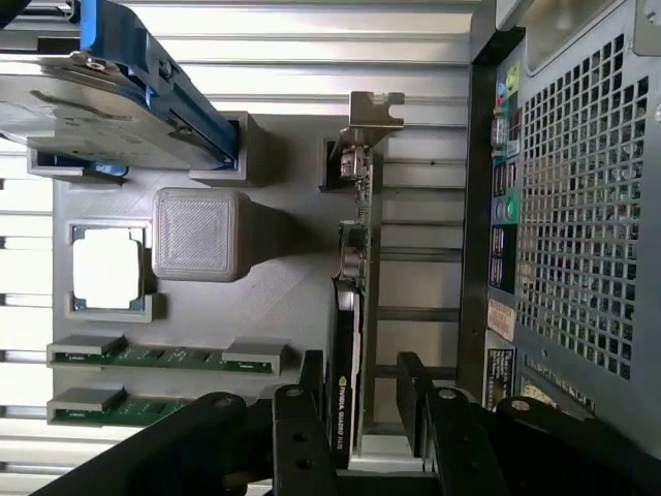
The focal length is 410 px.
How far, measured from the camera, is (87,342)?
0.255 meters

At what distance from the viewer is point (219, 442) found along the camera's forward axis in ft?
0.302

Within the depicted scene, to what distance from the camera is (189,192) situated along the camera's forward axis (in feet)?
0.406

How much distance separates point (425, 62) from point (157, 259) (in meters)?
0.220

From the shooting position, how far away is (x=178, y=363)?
24.9 centimetres

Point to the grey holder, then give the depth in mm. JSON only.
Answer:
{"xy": [284, 259], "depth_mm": 265}

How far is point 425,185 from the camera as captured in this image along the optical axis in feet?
0.873

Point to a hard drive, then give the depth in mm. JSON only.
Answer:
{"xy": [94, 115], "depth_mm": 152}

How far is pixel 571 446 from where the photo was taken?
8.4cm

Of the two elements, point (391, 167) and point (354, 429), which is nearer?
point (354, 429)

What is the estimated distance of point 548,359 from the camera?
0.567ft

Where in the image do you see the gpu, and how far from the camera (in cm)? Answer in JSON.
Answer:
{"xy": [348, 300], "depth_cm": 19.1}

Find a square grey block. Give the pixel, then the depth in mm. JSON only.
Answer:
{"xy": [199, 236], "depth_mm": 123}

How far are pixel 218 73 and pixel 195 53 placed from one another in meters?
0.021

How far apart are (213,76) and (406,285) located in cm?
19.0

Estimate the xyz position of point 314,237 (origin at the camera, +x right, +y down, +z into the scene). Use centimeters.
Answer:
(-1.0, -1.0, 26.4)

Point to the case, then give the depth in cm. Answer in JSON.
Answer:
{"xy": [577, 207], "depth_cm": 15.4}

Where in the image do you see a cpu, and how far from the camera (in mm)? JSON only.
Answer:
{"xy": [106, 267], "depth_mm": 255}

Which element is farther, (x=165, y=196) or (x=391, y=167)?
(x=391, y=167)

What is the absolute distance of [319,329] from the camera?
0.266 metres

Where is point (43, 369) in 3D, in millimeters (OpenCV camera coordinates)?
(-200, 82, 281)

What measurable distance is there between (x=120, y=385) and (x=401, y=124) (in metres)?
0.252

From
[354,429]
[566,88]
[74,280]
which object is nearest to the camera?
[566,88]
